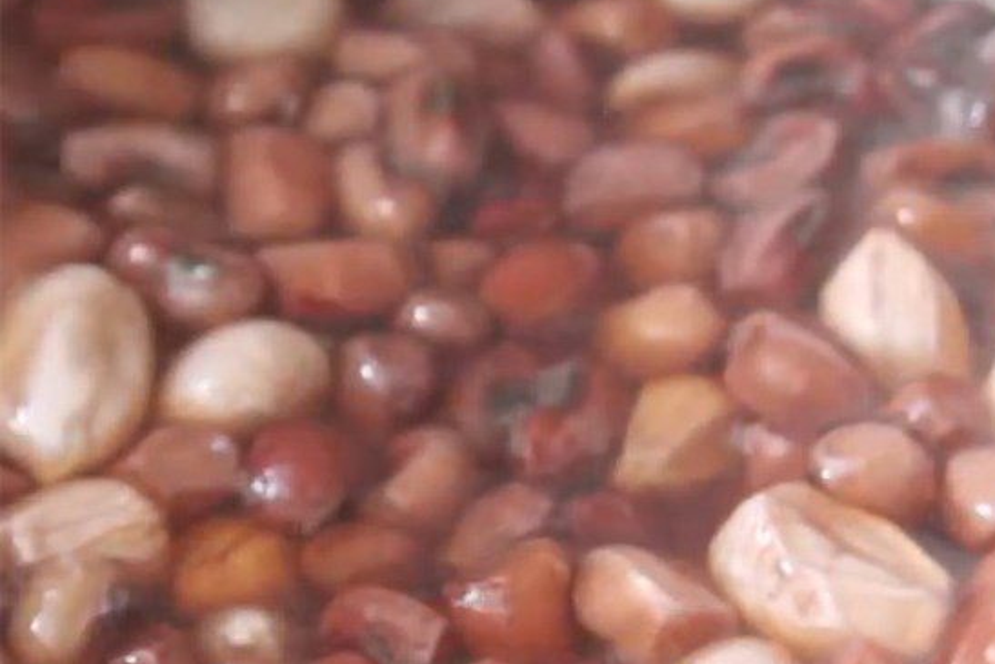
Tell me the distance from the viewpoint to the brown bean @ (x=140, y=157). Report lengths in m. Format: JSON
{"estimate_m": 0.233}
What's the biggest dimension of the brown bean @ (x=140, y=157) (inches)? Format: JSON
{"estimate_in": 0.4}
